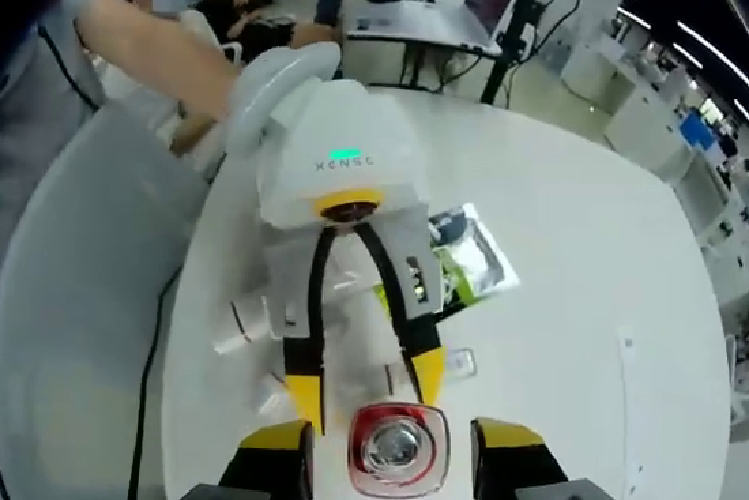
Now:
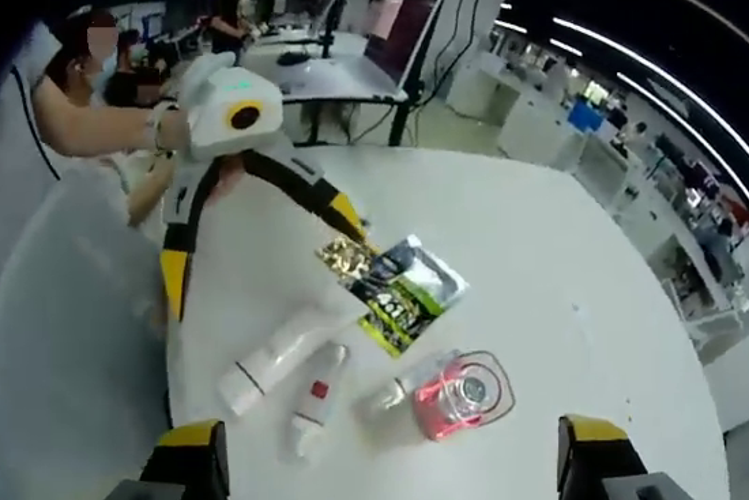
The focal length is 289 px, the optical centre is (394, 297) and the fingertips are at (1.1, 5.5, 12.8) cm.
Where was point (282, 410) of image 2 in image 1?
[256, 365]
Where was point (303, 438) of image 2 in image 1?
[268, 399]
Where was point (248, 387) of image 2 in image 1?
[234, 331]
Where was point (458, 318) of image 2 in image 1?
[491, 313]
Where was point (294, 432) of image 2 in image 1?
[263, 391]
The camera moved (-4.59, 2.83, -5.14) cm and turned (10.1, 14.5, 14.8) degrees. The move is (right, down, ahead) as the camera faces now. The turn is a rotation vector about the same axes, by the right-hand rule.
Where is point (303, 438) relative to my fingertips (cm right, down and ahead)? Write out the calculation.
In image 1: (268, 399)
Lens distortion: significant, but it mostly cancels in the depth
With the camera's turn undone = (268, 399) rotated by (-10.1, -14.5, -14.8) degrees = (197, 532)
Shift in x = 197 - 303 = -106 px
Pixels from centre = 197 - 394 = -197 px
Depth = (focal length · move right - pixels from centre · move ahead) / shift = (289 · (-4.59) - (-197) · (-5.14)) / (-106) = (-1326.51 - 1012.58) / (-106) = -2339.09 / (-106) = 22.1 cm
Right of the camera ≈ -7.9 cm
Down from the camera ≈ 12.3 cm
From the fingertips = (right, down, depth) - fingertips = (-7.9, 12.3, 22.1) - (1.1, 5.5, 12.8) = (-9.0, 6.8, 9.3) cm
Between the fingers? no
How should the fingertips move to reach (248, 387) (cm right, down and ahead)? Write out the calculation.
In image 1: (234, 331)
Lens distortion: significant, but it mostly cancels in the depth
With the camera's turn undone = (234, 331) rotated by (-10.1, -14.5, -14.8) degrees = (134, 459)
Shift in x = 134 - 248 = -114 px
Pixels from centre = 134 - 394 = -260 px
Depth = (focal length · move right - pixels from centre · move ahead) / shift = (289 · (-4.59) - (-260) · (-5.14)) / (-114) = (-1326.51 - 1336.4) / (-114) = -2662.91 / (-114) = 23.4 cm
Right of the camera ≈ -13.5 cm
Down from the camera ≈ 8.4 cm
From the fingertips = (right, down, depth) - fingertips = (-13.5, 8.4, 23.4) - (1.1, 5.5, 12.8) = (-14.6, 2.9, 10.6) cm
Between the fingers? no
